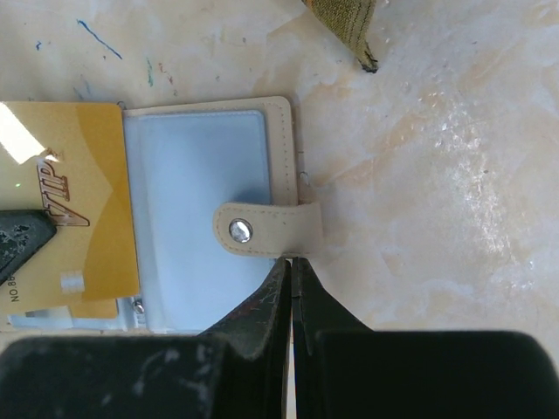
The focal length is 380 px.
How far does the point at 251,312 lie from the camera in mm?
91

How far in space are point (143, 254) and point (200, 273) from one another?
0.03m

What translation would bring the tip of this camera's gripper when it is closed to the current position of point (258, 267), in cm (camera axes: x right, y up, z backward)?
(-1.4, -0.3, -1.2)

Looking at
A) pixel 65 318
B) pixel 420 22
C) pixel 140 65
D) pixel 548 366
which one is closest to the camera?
pixel 548 366

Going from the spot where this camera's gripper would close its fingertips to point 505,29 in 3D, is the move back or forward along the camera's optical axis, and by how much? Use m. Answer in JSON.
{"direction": "back", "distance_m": 0.020}

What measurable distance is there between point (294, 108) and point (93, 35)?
0.299 feet

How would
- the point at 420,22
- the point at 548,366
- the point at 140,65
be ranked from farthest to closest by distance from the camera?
the point at 140,65 > the point at 420,22 > the point at 548,366

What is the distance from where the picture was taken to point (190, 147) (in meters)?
0.16

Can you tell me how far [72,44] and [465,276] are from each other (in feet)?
0.62

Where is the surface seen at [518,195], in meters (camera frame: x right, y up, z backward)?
(0.092, 0.005, -0.138)

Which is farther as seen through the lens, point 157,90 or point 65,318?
point 65,318

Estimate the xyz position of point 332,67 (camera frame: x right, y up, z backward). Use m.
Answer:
(0.020, 0.054, -0.144)

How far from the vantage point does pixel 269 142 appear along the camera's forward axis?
0.15m

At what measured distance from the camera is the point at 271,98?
14.9 centimetres

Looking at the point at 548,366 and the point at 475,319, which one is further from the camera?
the point at 475,319

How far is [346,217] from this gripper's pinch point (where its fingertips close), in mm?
29

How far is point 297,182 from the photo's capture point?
15.3 centimetres

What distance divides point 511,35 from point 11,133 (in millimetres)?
187

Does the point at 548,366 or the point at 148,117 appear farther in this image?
the point at 148,117

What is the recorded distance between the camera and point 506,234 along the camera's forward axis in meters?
0.14

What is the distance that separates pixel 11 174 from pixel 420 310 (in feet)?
0.56

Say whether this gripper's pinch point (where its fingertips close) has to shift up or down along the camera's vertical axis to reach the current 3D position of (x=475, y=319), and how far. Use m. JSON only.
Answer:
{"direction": "down", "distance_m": 0.024}

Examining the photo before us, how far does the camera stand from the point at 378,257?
0.15 m

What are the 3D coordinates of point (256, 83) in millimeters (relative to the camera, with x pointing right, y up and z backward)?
(-9, 50, -151)

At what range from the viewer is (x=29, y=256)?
15.3cm

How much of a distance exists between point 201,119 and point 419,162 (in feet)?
0.29

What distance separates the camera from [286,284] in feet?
0.37
